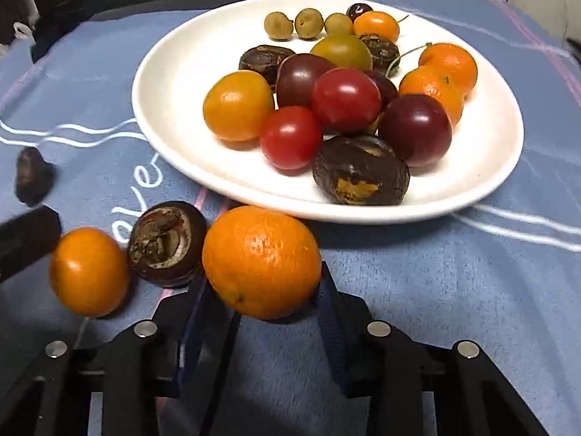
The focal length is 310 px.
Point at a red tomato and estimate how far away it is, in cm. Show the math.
Position in the image: (290, 138)
Endpoints: (277, 110), (305, 166)
Size in the image = sqrt((305 - 277)^2 + (166 - 110)^2) = 63 px
Actual size ≈ 2.9 cm
Depth = focal length * actual size / size in the image = 310 * 2.9 / 63 = 14.3 cm
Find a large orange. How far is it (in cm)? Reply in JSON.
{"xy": [260, 255], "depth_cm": 9.7}
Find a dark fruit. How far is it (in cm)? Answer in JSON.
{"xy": [415, 126], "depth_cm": 12.6}
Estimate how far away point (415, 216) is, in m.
0.10
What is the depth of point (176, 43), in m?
0.21
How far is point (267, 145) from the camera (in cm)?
14.3
